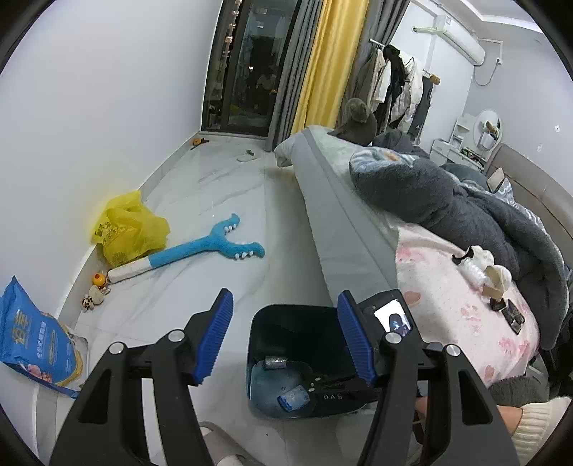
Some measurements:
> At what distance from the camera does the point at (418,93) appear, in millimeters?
1483
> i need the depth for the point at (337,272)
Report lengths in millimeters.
543
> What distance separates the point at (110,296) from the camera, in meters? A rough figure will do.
0.57
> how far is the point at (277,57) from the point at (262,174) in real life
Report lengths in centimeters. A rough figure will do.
141
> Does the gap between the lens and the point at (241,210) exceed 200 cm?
no
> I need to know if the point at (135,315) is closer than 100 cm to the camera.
yes
